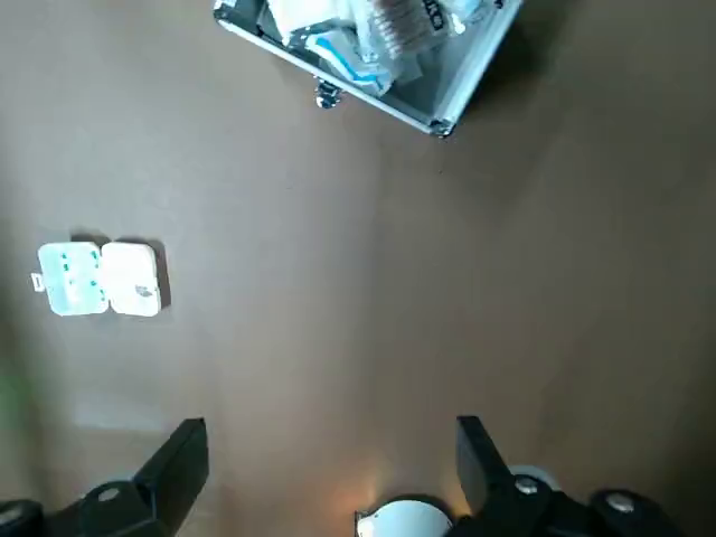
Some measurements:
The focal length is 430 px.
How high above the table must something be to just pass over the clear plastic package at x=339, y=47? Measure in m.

0.102 m

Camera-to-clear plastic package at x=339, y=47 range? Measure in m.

0.430 m

